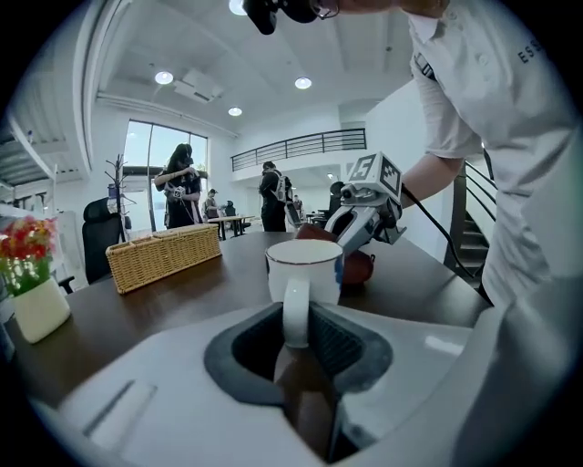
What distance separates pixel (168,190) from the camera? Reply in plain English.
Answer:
That's 94.6 centimetres.
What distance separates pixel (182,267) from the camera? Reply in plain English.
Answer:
That's 29.2 centimetres.
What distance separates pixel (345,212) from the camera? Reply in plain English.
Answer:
That's 23.9 centimetres.
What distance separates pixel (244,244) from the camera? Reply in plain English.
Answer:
That's 53.8 centimetres.
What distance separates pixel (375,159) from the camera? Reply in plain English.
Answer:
That's 18.0 centimetres.
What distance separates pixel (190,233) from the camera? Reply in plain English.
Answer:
That's 31.9 centimetres.
